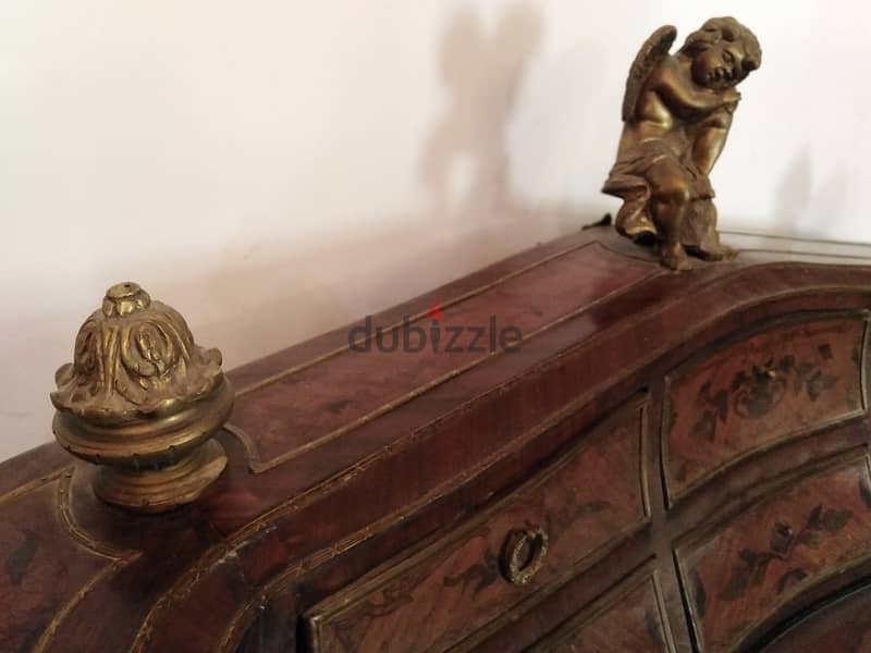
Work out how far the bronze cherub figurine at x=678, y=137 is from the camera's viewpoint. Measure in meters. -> Close to 0.690 meters.
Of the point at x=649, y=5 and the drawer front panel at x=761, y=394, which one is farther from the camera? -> The point at x=649, y=5 is farther.
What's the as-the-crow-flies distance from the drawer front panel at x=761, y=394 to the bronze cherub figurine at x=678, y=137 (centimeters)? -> 16.5 centimeters
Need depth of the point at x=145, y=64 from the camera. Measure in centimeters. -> Maybe 59.1 centimeters.
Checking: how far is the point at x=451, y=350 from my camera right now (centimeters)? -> Its depth is about 58.3 centimeters.
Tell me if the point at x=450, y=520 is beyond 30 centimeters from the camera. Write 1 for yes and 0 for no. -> 1
